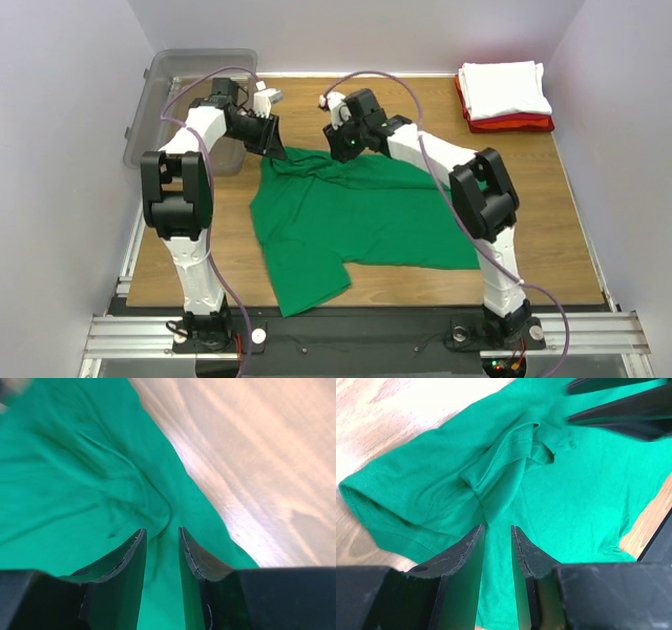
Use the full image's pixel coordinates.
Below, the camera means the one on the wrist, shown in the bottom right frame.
Prompt: From the camera's point of view, which is nearer: the green t-shirt at (582, 498) or the spot at pixel (572, 407)?
Response: the spot at pixel (572, 407)

Prompt: How far from the spot at pixel (638, 509) is the green t-shirt at (582, 498)?
Response: around 157 mm

Prompt: Relative to the spot at pixel (350, 492), how far back does the spot at pixel (575, 415) sit?
Response: around 27 mm

Prompt: Tell me how far it is between the spot at pixel (575, 415) and the spot at pixel (412, 491).
Response: around 155 mm

Prompt: Depth to the spot at pixel (412, 491), please.
Response: around 173 mm

Prompt: Which of the spot at pixel (638, 509) and the spot at pixel (558, 533) is the camera farther from?
Response: the spot at pixel (638, 509)

